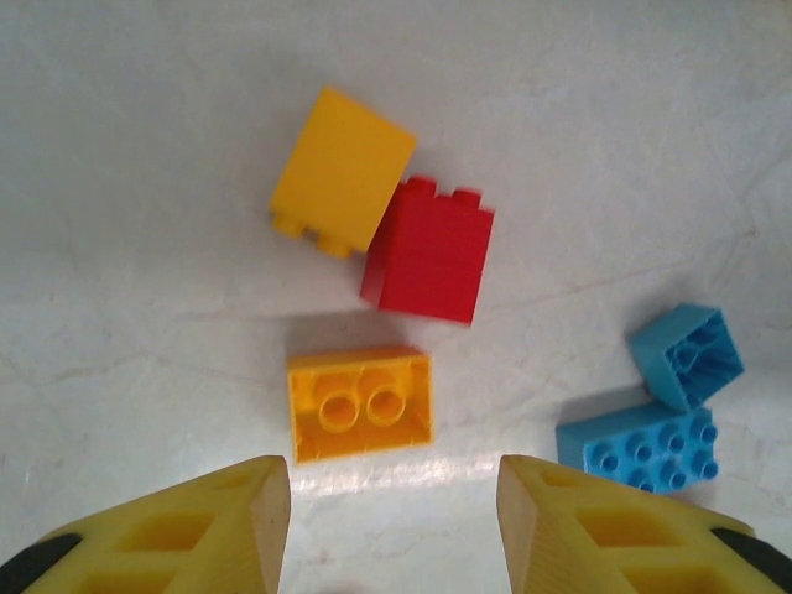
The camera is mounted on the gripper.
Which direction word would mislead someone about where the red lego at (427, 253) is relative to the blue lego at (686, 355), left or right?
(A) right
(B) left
A
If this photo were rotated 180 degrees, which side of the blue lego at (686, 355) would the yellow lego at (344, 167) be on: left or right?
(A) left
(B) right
B
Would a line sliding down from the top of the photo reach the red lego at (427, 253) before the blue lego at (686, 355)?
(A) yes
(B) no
A
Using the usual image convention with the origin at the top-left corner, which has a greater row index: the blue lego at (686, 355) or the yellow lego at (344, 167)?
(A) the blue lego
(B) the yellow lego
A
